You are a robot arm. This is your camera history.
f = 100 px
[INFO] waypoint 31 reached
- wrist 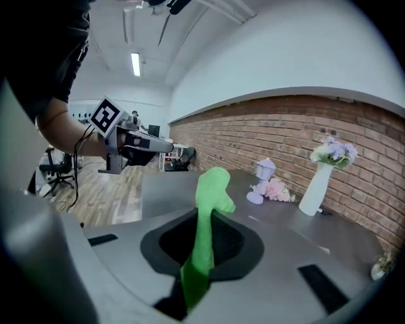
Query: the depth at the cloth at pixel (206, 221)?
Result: Approximately 3.8 in
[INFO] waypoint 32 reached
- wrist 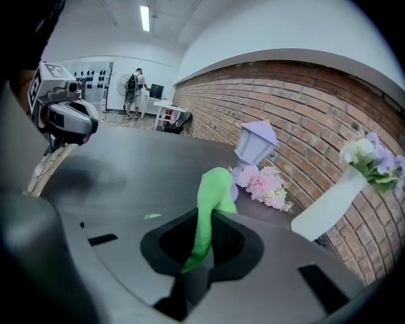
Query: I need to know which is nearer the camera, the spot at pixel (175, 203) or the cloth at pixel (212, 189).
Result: The cloth at pixel (212, 189)
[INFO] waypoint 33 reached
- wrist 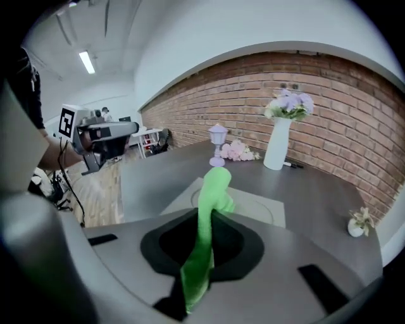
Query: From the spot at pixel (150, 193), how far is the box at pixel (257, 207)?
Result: Approximately 12.5 in
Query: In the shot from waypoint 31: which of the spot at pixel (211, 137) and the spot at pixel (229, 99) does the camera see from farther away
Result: The spot at pixel (211, 137)
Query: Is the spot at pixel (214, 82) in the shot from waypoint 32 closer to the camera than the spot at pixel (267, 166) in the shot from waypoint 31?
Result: No
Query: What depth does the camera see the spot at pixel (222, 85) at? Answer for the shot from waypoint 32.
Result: Approximately 32.7 in
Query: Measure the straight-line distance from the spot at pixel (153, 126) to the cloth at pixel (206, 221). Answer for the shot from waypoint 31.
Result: Approximately 152.4 in
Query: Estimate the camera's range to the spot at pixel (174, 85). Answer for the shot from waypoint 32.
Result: Approximately 110.5 in
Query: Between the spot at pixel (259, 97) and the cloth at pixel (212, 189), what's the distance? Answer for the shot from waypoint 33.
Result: Approximately 28.0 in
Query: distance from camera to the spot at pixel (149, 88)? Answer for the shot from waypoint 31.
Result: Approximately 119.0 in
